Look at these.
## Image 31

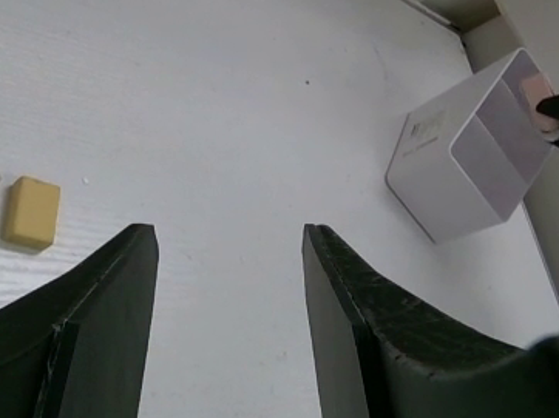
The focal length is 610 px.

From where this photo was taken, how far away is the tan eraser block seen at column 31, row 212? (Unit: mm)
Measured from the camera, the tan eraser block seen at column 31, row 212 is 295 mm away.
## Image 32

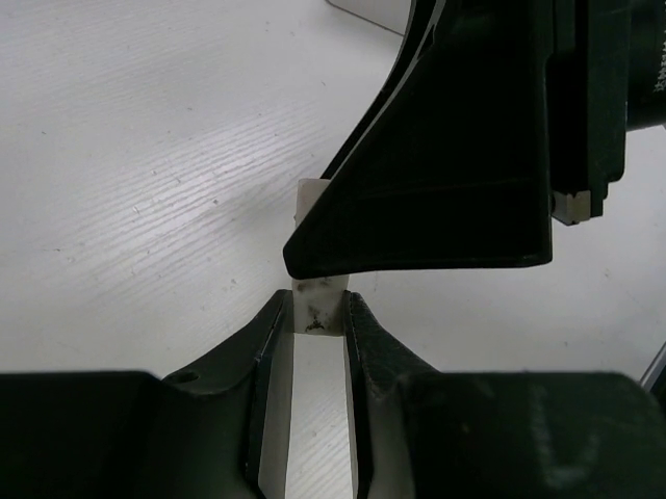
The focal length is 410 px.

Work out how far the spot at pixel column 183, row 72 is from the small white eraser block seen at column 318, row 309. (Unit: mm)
Measured point to point, the spot at pixel column 183, row 72 and the small white eraser block seen at column 318, row 309 are 216 mm apart.
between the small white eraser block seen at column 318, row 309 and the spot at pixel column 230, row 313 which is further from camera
For the small white eraser block seen at column 318, row 309 versus the spot at pixel column 230, row 313, the deeper object is the spot at pixel column 230, row 313.
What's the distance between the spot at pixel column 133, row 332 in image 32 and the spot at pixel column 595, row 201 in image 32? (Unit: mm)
The 3D distance between the spot at pixel column 133, row 332 in image 32 and the spot at pixel column 595, row 201 in image 32 comes to 216 mm.
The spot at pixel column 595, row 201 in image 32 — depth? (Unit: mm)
The image puts the spot at pixel column 595, row 201 in image 32 at a depth of 114 mm.
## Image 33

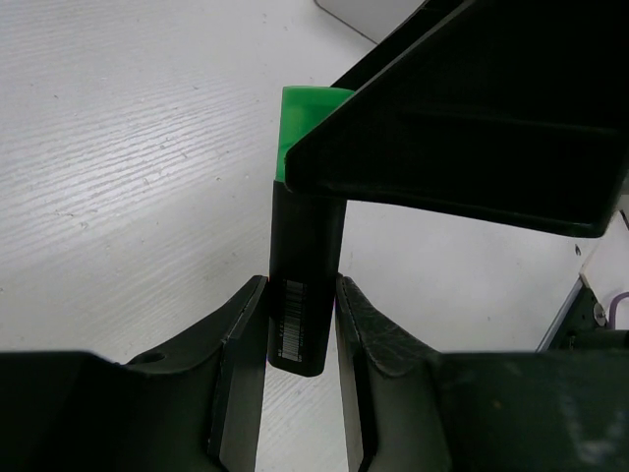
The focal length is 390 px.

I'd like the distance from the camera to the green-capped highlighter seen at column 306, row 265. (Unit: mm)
Relative to the camera, the green-capped highlighter seen at column 306, row 265 sits at a depth of 137 mm.
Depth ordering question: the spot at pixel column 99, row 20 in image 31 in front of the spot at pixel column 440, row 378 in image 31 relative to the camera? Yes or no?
No
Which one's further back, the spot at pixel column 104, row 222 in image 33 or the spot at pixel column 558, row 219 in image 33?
As for the spot at pixel column 104, row 222 in image 33 and the spot at pixel column 558, row 219 in image 33, the farther away is the spot at pixel column 104, row 222 in image 33.
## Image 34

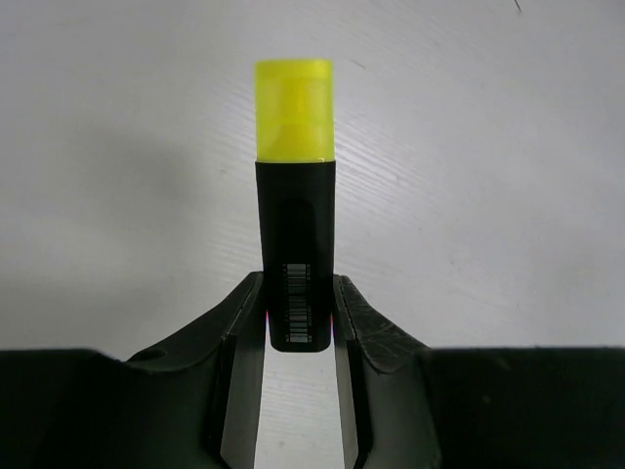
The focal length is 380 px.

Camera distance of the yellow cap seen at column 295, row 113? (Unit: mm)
The yellow cap seen at column 295, row 113 is at a depth of 121 mm.
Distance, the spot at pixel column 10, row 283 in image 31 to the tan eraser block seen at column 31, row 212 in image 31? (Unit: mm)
From the spot at pixel column 10, row 283 in image 31 to the tan eraser block seen at column 31, row 212 in image 31 it is 36 mm.
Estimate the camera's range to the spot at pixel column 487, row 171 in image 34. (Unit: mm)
From where the picture was taken, the spot at pixel column 487, row 171 in image 34 is about 301 mm away.
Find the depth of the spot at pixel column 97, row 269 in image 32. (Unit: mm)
Along the camera's viewing axis, the spot at pixel column 97, row 269 in image 32 is 217 mm out.
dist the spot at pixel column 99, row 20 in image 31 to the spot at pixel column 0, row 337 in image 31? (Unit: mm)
The real-world distance between the spot at pixel column 99, row 20 in image 31 and the spot at pixel column 0, row 337 in image 31 is approximately 351 mm.
